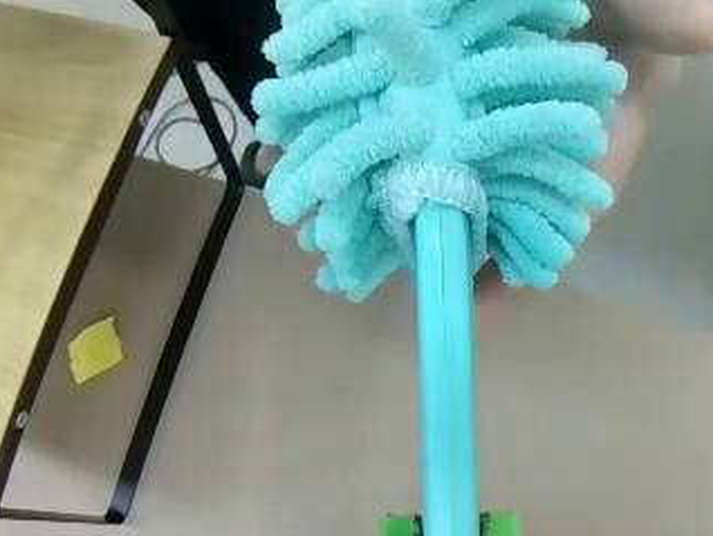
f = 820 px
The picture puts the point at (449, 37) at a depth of 5.3 inches.
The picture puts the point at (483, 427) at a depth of 16.5 inches.
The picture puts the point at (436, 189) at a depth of 5.1 inches.
